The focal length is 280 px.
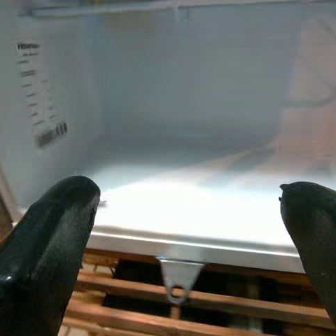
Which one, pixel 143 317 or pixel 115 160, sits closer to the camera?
pixel 143 317

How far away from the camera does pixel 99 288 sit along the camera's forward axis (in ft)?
0.88

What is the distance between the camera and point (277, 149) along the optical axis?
1.261ft

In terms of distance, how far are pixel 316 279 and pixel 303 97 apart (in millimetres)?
341

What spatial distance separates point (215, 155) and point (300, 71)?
15.1cm

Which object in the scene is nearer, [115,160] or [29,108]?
[29,108]

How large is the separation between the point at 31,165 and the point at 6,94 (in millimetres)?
78

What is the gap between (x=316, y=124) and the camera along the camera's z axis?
0.38 metres

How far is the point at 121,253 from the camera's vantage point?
11.59 inches

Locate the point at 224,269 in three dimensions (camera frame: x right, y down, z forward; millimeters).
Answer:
(55, 99, 276)

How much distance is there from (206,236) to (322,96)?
0.816ft

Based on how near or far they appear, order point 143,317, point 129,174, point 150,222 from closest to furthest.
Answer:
point 143,317 < point 150,222 < point 129,174

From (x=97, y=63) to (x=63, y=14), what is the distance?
96 millimetres

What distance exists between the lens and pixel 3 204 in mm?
294

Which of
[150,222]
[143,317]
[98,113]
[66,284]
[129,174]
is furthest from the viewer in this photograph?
[98,113]

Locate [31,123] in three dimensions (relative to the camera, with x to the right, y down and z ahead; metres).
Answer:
(-0.150, -0.049, 0.305)

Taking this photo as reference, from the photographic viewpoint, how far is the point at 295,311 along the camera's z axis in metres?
0.23

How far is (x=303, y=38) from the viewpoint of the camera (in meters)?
0.33

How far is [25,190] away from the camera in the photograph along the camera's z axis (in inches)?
11.94

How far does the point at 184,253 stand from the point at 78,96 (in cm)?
25.4

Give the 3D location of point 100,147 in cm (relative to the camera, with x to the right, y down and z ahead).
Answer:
(-10.1, -3.1, 41.8)

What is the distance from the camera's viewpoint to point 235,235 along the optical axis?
262mm

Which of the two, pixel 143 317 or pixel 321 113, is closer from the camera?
pixel 143 317
